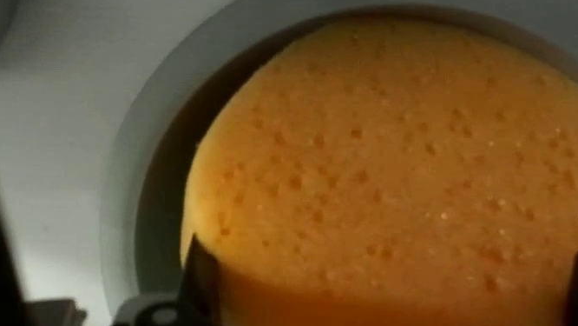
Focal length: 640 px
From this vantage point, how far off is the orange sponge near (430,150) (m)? Close to 0.145m.
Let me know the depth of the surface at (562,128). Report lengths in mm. Roughly 148mm from the viewpoint.
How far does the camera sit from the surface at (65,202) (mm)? I'd estimate 182mm.
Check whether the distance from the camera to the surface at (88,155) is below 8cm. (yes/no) No
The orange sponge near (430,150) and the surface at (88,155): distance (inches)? Approximately 3.7in.
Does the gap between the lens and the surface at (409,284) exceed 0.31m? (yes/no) No
